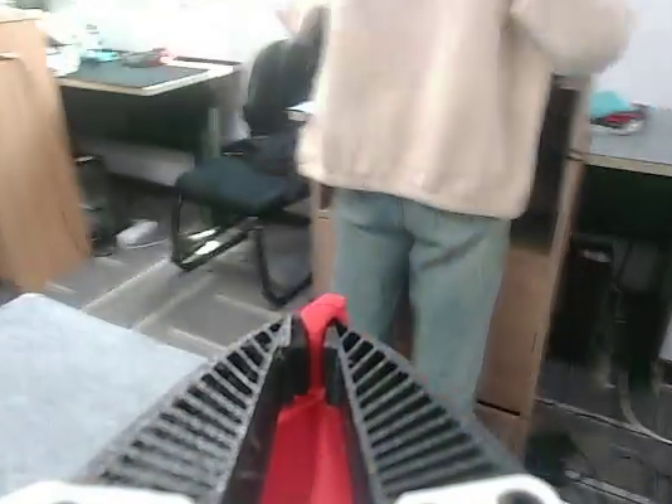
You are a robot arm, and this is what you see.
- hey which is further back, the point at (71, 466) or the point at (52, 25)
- the point at (52, 25)
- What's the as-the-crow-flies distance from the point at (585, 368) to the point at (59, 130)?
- 1.85 m
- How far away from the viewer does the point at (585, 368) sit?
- 1.61 m
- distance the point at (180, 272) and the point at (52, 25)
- 1.04 m
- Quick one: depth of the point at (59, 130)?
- 1.99 m
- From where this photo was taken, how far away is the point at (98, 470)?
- 0.08 m
